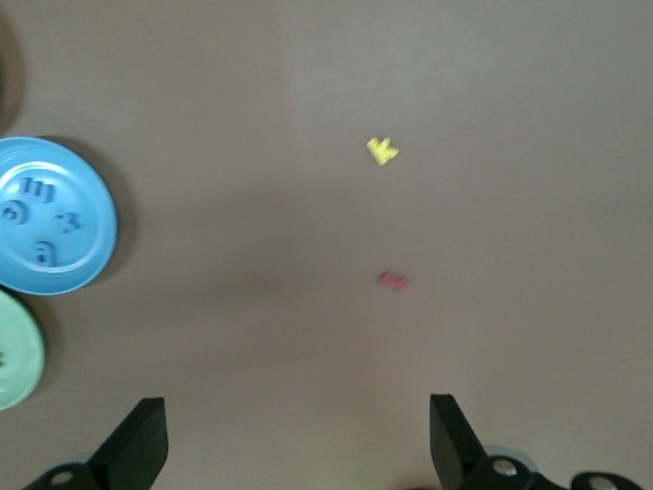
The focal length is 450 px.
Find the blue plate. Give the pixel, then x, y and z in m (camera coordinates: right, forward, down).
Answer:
(36, 214), at (-0.370, 0.569, -0.038)

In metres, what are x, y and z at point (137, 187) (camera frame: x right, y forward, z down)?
(-0.238, 0.562, -0.073)

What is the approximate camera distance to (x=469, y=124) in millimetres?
539

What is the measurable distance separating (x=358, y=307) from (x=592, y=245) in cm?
31.4

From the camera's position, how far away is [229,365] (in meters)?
0.63

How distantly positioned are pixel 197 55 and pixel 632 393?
0.74 m

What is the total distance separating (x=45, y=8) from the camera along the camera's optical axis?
0.51 metres

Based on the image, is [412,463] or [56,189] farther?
[412,463]

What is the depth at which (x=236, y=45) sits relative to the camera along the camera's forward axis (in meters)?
0.52

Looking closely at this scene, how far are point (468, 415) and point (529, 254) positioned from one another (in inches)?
9.92

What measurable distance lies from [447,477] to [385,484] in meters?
0.64

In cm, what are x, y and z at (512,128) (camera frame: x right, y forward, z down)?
(22.5, 53.9, -14.2)

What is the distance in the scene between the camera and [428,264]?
0.59 m

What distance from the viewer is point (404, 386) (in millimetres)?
637

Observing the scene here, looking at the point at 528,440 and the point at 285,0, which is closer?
the point at 285,0

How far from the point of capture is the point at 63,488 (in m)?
0.10

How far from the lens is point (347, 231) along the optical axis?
0.58 meters

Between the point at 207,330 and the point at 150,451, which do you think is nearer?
the point at 150,451
